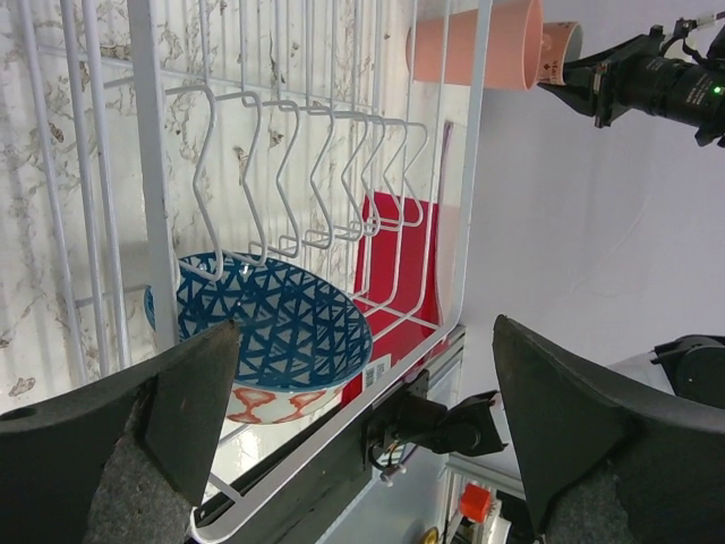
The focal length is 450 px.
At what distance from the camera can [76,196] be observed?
21.5 centimetres

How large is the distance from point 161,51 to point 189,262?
0.380 feet

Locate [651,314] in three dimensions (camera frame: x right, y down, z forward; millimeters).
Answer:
(464, 67, 721)

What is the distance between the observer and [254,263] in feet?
0.893

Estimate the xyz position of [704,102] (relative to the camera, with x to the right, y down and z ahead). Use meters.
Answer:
(0.335, -0.171, 0.440)

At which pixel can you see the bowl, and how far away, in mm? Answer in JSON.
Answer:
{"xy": [261, 330], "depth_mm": 279}

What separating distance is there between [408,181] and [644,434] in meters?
0.467

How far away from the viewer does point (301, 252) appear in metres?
0.379

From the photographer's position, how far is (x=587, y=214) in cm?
74.4

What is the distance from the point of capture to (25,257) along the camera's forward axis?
20.0cm

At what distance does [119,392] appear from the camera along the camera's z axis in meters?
0.085

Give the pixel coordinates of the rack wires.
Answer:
[463, 228]

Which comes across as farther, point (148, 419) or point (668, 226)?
point (668, 226)

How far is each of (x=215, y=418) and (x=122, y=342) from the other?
0.459 feet

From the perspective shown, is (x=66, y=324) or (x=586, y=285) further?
(x=586, y=285)

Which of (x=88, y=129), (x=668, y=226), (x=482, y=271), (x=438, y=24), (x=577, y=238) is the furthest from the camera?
(x=482, y=271)

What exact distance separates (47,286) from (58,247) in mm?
19

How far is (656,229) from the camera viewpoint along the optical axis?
27.45 inches

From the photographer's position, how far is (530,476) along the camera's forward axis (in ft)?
0.375
